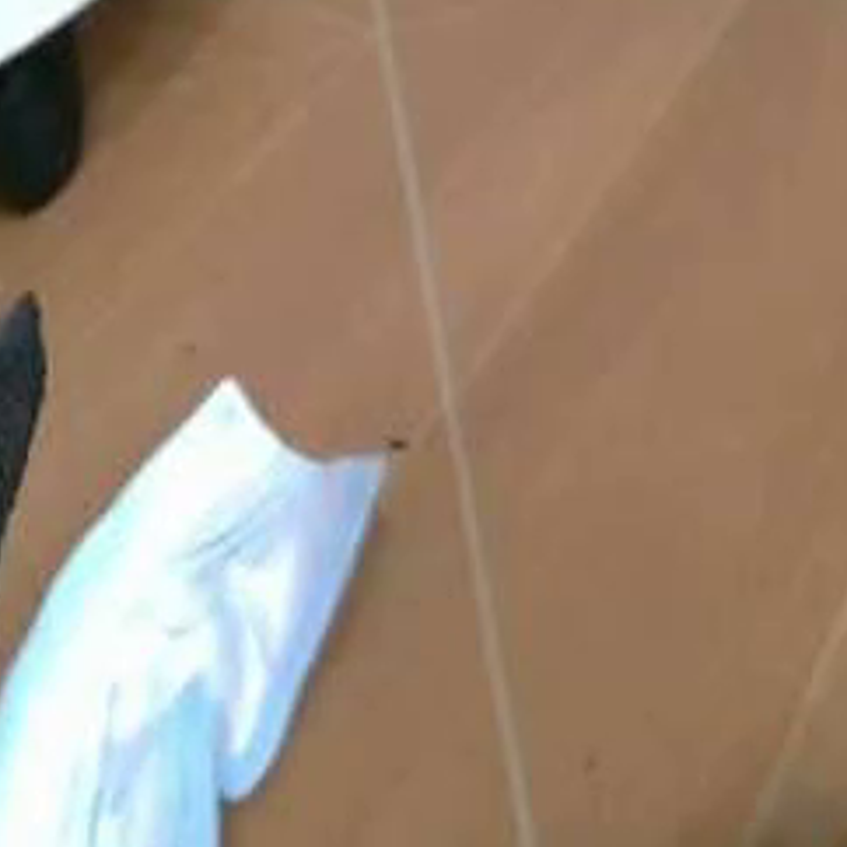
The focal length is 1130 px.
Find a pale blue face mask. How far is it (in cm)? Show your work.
Position in the image: (145, 712)
Opposite edges: (23, 651), (267, 765)
Apparent span = sqrt((267 - 23)^2 + (765 - 651)^2) = 269 px
Actual span ≈ 7.7 cm
Distance from the camera = focal length * actual span / apparent span = 1130 * 7.7 / 269 = 32.3 cm
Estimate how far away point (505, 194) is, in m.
0.474
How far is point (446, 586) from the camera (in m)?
0.364
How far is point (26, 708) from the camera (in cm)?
32.3
